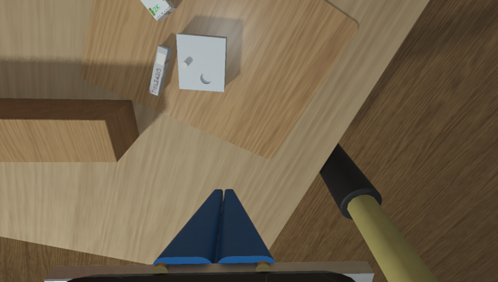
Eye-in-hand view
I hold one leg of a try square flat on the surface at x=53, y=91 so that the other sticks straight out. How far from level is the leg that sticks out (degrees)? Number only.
90

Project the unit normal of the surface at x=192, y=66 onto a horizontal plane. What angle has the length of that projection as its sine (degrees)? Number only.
0

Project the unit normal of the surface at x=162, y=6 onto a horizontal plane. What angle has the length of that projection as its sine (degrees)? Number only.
0

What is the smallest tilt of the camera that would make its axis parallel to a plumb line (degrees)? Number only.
28

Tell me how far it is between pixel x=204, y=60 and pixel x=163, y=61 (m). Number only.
0.06

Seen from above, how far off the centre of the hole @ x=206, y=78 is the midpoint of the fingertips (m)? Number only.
0.04

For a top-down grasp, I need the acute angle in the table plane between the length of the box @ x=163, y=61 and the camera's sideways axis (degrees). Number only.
68

